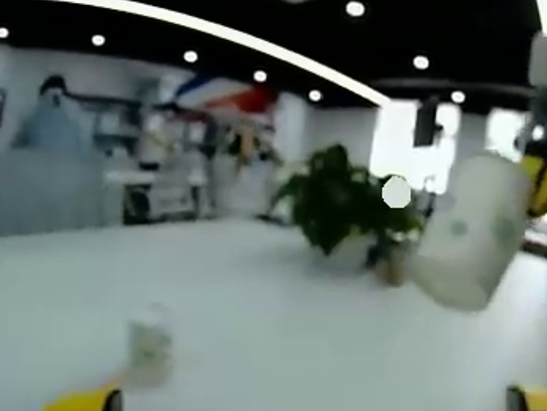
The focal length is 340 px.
### Estimate the camera's range to the white desk near 271,348. (in metres)
About 0.45 m.

### How much distance separates the camera from the long curved light strip near 178,15 in metres?
The depth is 3.26 m.

### What's the z-distance of the spot at 354,132 from the camera in metres?
About 6.17 m from the camera.

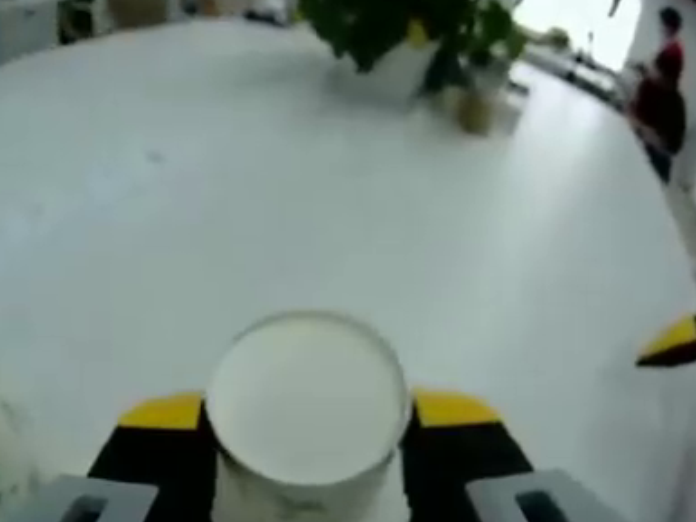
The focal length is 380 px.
### Estimate the camera's range to the spot at 326,58. (in metres)
About 0.69 m.

### How much distance separates the camera from the round white table near 223,201 in metres?
The depth is 0.29 m.

### What's the z-distance of the white pot near 404,69 from the camera in metres?
About 0.50 m from the camera.

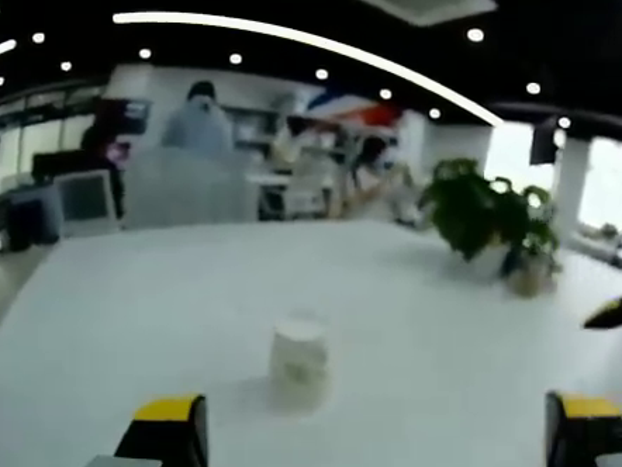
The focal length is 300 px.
### Estimate the camera's range to the leafy green potted plant near 496,217. (in metres)
About 0.58 m.

### How much distance separates the camera from the white table near 422,388 in metres?
The depth is 0.29 m.

### What's the z-distance of the upright white paper cup near 299,363 from the camera in metres?
About 0.25 m from the camera.

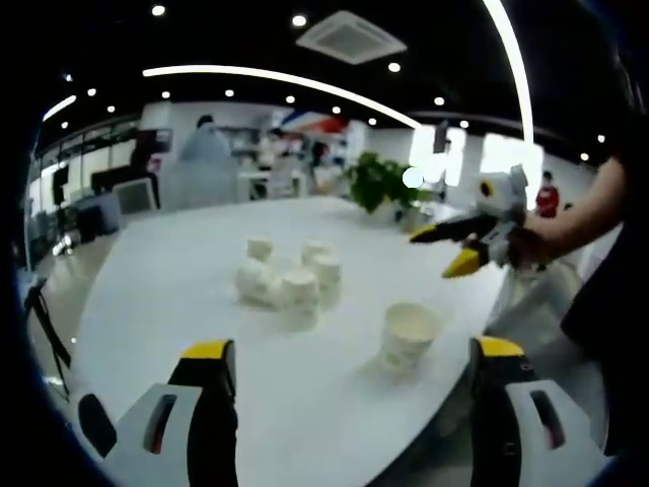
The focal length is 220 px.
### Estimate the camera's range to the spot at 347,423. (in metres)
About 0.18 m.

### How much distance separates the camera from the lone paper cup near 408,335 in metres?
The depth is 0.22 m.

### What's the z-distance of the white table near 184,294 from the camera in metres?
About 0.33 m from the camera.

